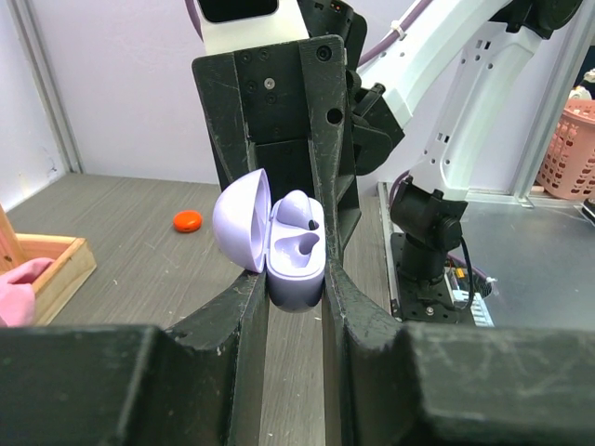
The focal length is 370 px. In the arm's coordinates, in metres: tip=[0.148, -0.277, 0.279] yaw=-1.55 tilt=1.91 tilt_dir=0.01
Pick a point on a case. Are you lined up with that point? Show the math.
Case: at (288, 251)
Going straight down, the gripper lands at: (292, 265)
Error right in the image ≈ 0.000 m
Error up in the image ≈ -0.014 m (measured parallel to the ground, though from here the point appears above the landing spot)
Image right, in the arm's axes = (cos(yaw), sin(yaw)) = (cos(-1.55), sin(-1.55)) = (0.021, -1.000)
Image up, in the arm's axes = (-sin(yaw), cos(yaw)) = (1.000, 0.021)
Move = error right × image right + error up × image up = 0.000 × (0.021, -1.000) + (-0.014) × (1.000, 0.021) = (-0.014, 0.000) m
Target = tip + move = (0.148, -0.277) + (-0.014, 0.000) = (0.134, -0.277) m
Length of the move = √((-0.014)² + 0.000²) = 0.014 m
Lined up (within 0.02 m)? 0.014 < 0.02, so yes
